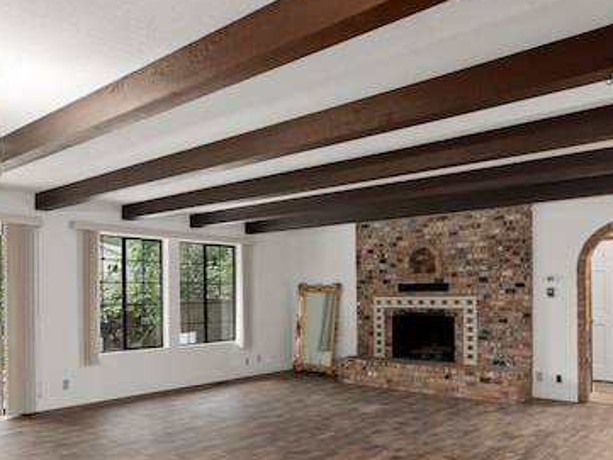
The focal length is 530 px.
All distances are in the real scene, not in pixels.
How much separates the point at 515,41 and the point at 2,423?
19.4 feet

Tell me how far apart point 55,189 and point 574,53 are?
210 inches

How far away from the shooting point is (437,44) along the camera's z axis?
2.62 m

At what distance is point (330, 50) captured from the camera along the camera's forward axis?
2.62m

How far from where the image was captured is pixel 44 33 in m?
2.37

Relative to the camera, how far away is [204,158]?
4.18 m

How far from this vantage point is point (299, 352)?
907 cm

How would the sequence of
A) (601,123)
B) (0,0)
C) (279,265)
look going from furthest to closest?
(279,265), (601,123), (0,0)

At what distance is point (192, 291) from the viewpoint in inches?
313

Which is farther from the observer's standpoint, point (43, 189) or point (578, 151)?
point (43, 189)

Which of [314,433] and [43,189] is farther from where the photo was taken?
[43,189]

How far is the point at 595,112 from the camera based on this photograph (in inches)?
139

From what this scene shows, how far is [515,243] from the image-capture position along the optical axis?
281 inches

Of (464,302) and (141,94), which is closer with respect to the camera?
(141,94)

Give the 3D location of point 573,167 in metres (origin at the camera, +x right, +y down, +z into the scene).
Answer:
(2.26, -0.51, 4.68)

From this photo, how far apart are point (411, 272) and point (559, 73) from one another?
5.74 metres

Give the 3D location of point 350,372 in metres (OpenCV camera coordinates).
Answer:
(0.67, 2.22, 7.97)

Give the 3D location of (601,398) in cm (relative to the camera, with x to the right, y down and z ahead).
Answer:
(377, 217, 674)

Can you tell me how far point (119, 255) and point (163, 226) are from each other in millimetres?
738

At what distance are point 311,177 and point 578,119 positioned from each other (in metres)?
2.26

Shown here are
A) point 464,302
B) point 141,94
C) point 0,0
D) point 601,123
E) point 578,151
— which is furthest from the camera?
point 464,302

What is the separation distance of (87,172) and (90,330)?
2256 mm

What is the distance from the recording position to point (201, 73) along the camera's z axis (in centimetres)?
242
